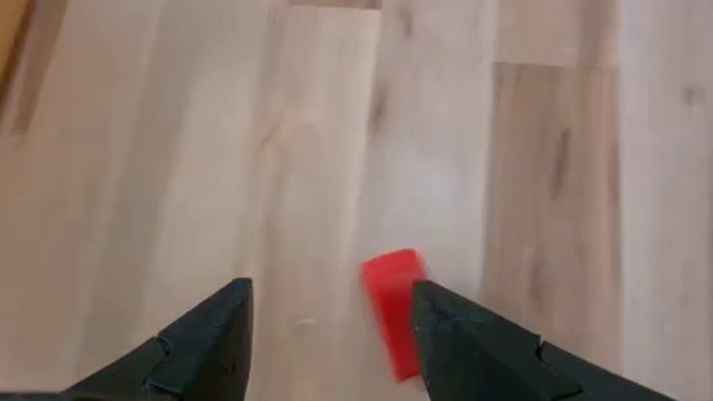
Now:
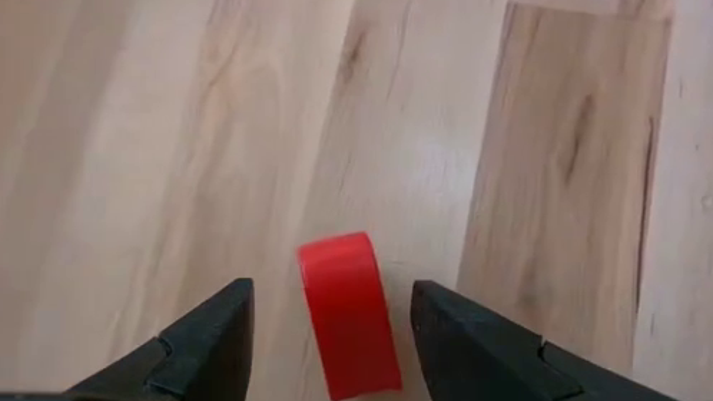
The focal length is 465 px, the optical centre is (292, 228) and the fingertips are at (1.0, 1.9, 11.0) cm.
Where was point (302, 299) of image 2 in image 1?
[365, 302]
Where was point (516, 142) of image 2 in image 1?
[512, 170]
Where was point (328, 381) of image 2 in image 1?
[395, 363]
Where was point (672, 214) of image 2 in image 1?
[637, 218]
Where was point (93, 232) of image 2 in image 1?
[181, 261]
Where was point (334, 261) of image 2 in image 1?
[389, 271]
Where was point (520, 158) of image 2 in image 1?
[517, 182]
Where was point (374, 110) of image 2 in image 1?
[400, 153]
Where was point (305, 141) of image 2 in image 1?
[348, 180]
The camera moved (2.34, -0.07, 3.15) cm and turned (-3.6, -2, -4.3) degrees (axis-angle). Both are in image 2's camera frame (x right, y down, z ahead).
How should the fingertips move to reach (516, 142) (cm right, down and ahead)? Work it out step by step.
In image 1: (512, 170)
Lens distortion: small, but the point shifts too little to triangulate reliably
Depth by eye ≈ 12.6 cm
Right of the camera = (x − centre x) × depth ÷ focal length = (516 − 292) × 12.6 ÷ 465 = 6.1 cm
Down from the camera = (y − centre y) × depth ÷ focal length = (142 − 228) × 12.6 ÷ 465 = -2.3 cm
Offset = (right, down, depth) − fingertips = (6.1, -2.3, 12.6) − (1.0, 1.9, 11.0) = (5.1, -4.2, 1.6) cm
Between the fingers? no
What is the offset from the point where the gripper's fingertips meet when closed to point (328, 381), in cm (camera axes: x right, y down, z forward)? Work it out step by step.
In image 1: (395, 363)
Lens distortion: small
Corrected for the turn = (395, 363) rotated by (3.6, 2, 4.3) degrees = (401, 341)
Shift in x = 401 − 328 = 73 px
Pixels from centre = 401 − 292 = 109 px
Depth = (focal length × move right − pixels from centre × move ahead) ÷ shift = (465 × 2.34 − 109 × 3.15) ÷ 73 = (1088.1 − 343.35) ÷ 73 = 744.75 ÷ 73 = 10.2 cm
Right of the camera = (x − centre x) × depth ÷ focal length = (328 − 292) × 10.2 ÷ 465 = 0.8 cm
Down from the camera = (y − centre y) × depth ÷ focal length = (381 − 228) × 10.2 ÷ 465 = 3.4 cm
Offset = (right, down, depth) − fingertips = (0.8, 3.4, 10.2) − (1.0, 1.9, 11.0) = (-0.2, 1.5, -0.8) cm
Between the fingers? maybe
